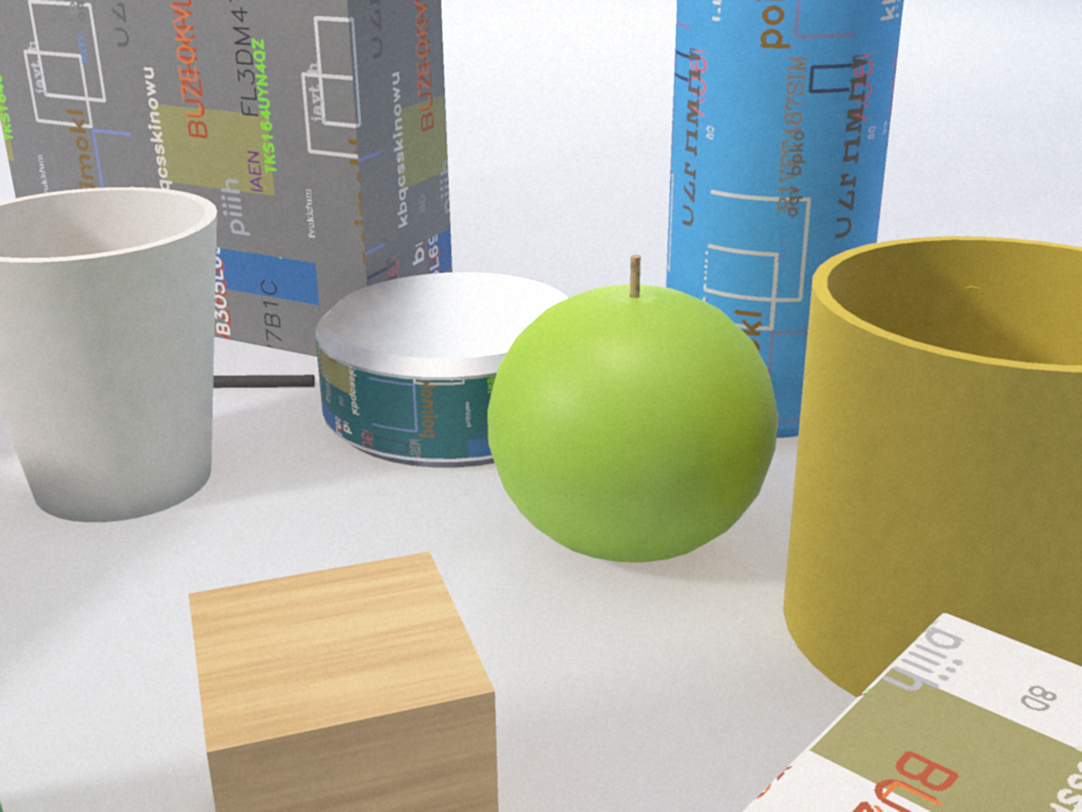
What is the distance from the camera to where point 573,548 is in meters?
0.297

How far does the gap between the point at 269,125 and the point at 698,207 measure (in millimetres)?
153

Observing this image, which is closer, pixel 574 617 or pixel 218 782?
pixel 218 782

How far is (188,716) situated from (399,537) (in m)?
0.082

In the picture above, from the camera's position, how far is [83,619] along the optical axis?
11.32 inches

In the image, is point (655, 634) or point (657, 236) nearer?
point (655, 634)

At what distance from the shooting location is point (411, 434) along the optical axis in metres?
0.349

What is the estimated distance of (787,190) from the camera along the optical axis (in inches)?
13.17

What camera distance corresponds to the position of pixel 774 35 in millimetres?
318

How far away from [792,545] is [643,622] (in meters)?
0.039

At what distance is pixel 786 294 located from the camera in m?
0.347

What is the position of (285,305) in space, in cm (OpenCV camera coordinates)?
(-9.2, -3.6, 43.3)

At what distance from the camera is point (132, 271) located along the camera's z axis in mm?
297

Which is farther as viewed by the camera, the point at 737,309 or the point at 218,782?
the point at 737,309

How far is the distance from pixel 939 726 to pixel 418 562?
4.32 inches

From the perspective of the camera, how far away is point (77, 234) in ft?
1.147

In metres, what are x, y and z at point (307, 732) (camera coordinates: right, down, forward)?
(-0.035, 0.049, 0.183)
